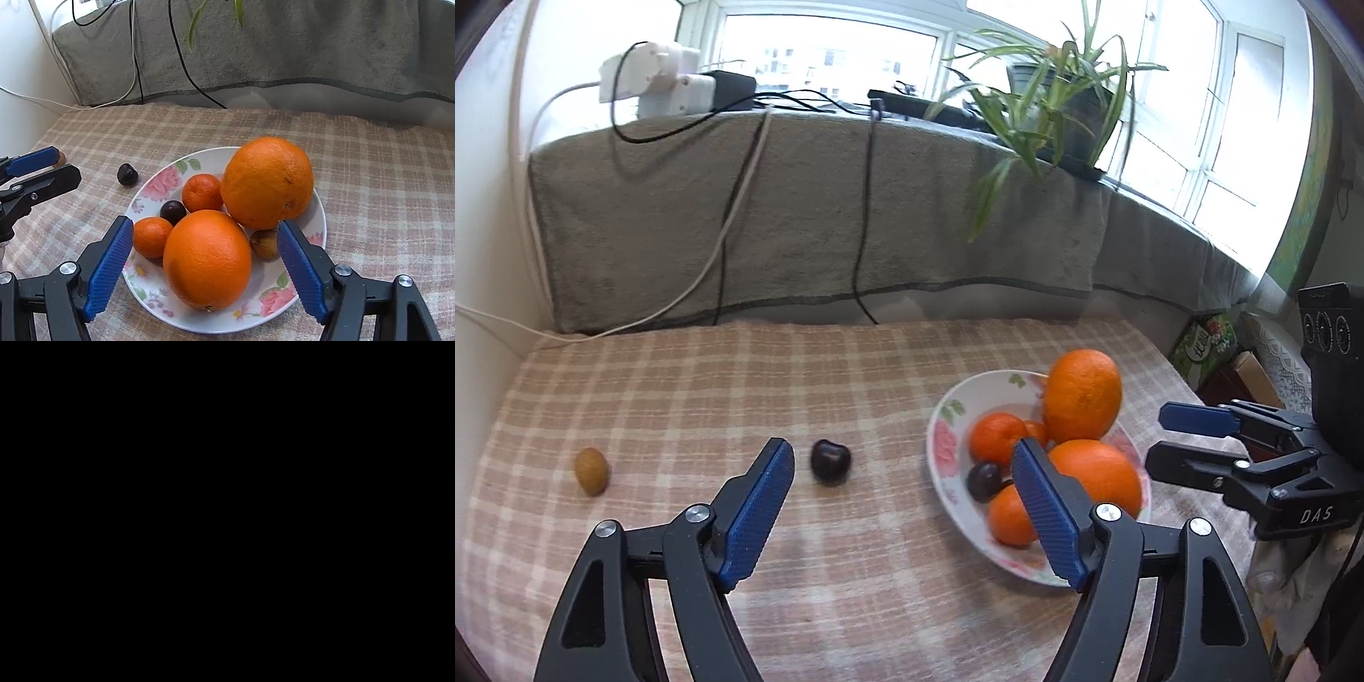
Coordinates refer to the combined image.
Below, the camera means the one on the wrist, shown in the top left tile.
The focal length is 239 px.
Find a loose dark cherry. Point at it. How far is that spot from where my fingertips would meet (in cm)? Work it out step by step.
Where the fingertips would meet: at (205, 224), depth ≈ 12.9 cm
Loose dark cherry: at (127, 175), depth ≈ 28.2 cm
Forward = object depth − fingertip depth = 28.2 − 12.9 = 15.3 cm
Right of the fingertips ≈ -9.4 cm
Down from the fingertips ≈ -1.7 cm
Distance = √(forward² + right² + down²) = √(15.3² + (-9.4)² + (-1.7)²) = 18.0 cm
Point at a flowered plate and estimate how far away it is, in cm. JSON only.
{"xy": [272, 299], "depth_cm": 14.3}
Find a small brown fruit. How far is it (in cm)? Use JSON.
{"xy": [263, 243], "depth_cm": 17.5}
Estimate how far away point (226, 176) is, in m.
0.169
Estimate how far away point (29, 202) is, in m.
0.124
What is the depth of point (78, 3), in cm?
35.2
